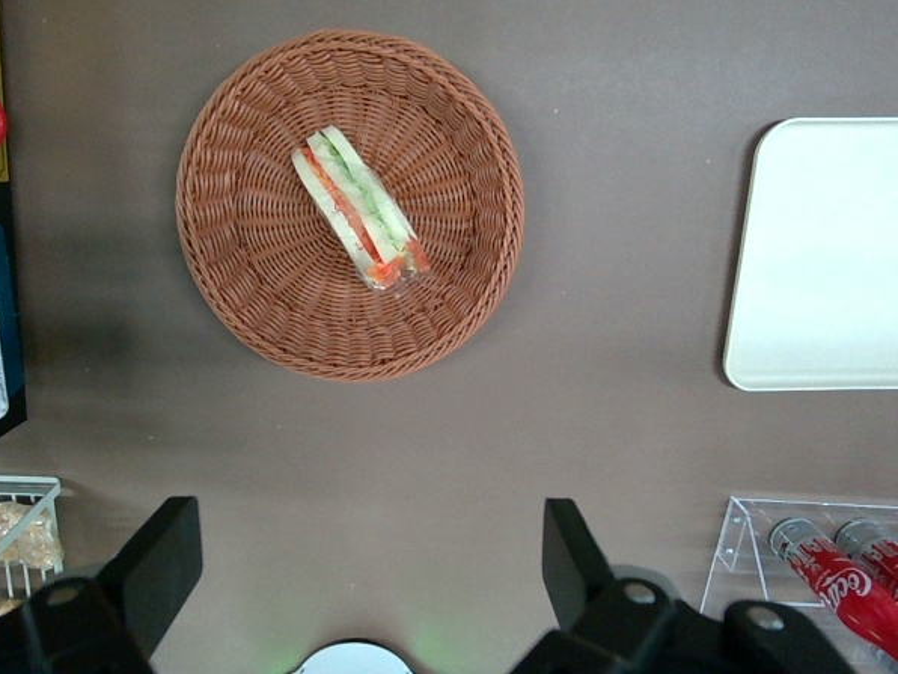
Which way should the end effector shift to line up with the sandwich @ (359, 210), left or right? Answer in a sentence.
It's left for the sandwich @ (359, 210).
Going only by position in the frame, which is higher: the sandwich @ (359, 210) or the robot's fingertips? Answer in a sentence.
In the frame, the sandwich @ (359, 210) appears higher than the robot's fingertips.
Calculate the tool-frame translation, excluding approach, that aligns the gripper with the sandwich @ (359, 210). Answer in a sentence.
Move 3.3 centimeters left and 8.7 centimeters up.
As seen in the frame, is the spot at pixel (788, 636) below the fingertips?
Yes.
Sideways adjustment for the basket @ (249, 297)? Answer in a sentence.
It's 14.3 centimeters left.
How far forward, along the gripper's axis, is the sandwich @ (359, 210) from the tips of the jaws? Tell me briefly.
Looks like 30.3 centimeters.
